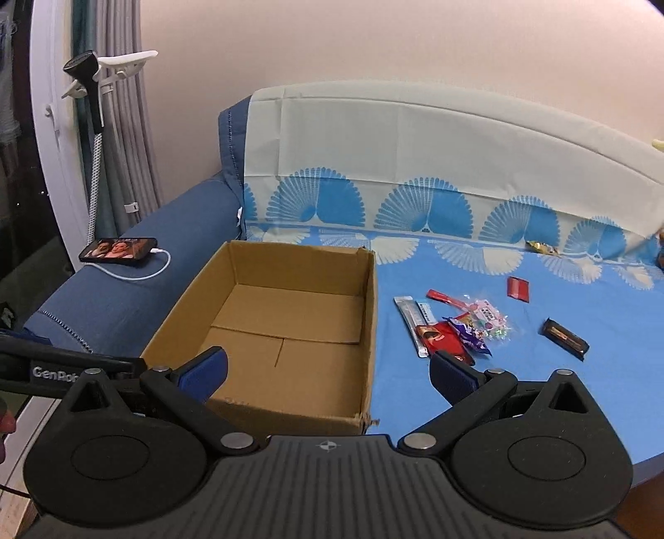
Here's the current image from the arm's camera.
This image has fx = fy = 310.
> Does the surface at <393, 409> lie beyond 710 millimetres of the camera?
no
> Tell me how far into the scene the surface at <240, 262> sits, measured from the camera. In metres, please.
0.60 metres
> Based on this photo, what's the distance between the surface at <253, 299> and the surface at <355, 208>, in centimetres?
38 centimetres
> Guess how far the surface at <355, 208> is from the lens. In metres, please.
0.81 metres
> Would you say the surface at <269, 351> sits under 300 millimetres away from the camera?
no
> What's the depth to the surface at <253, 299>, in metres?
0.59 metres
